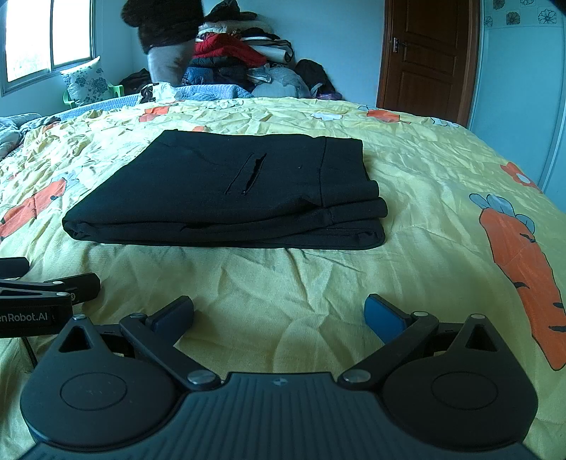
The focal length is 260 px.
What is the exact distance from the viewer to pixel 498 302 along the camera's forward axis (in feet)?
0.427

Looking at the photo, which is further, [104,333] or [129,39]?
[129,39]

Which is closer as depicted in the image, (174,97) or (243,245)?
(243,245)

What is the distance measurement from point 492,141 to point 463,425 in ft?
4.273

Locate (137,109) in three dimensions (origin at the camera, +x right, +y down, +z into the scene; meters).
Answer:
(-0.420, -0.377, 0.626)

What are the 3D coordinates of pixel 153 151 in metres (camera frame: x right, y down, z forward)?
(-0.155, -0.106, 0.283)

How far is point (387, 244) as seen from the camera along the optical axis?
0.597 ft

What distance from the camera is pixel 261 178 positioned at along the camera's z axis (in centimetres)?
21.1

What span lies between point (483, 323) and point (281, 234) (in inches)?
5.15

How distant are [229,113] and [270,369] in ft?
1.691

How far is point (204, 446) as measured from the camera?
0.035 m

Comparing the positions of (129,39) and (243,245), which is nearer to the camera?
(243,245)

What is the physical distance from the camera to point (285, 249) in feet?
0.593

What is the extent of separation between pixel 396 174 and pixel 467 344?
0.764 ft

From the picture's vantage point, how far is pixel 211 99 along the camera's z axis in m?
0.867

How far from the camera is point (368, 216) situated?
17.5 centimetres

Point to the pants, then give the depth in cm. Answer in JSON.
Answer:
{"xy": [226, 191], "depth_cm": 19.3}

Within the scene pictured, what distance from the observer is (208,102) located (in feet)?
2.040
